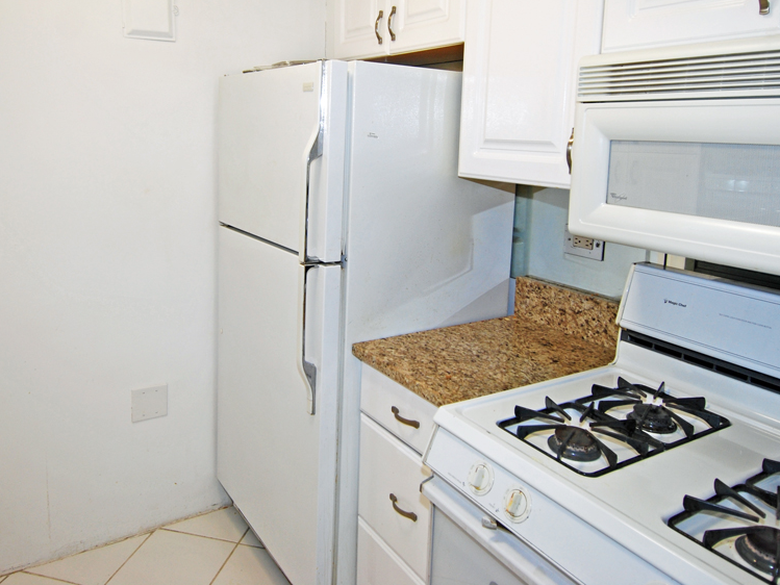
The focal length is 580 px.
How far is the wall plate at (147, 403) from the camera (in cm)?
216.0
